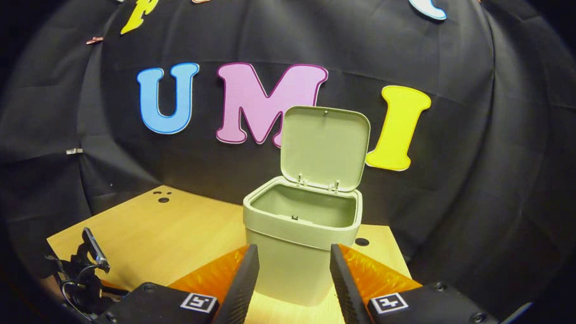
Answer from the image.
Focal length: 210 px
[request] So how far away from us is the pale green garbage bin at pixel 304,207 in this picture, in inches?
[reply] 20.2 in.
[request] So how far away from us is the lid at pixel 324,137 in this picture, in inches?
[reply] 17.2 in.
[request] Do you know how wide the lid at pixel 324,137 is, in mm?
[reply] 192 mm.
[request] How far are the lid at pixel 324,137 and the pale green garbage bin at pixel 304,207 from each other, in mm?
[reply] 211 mm.
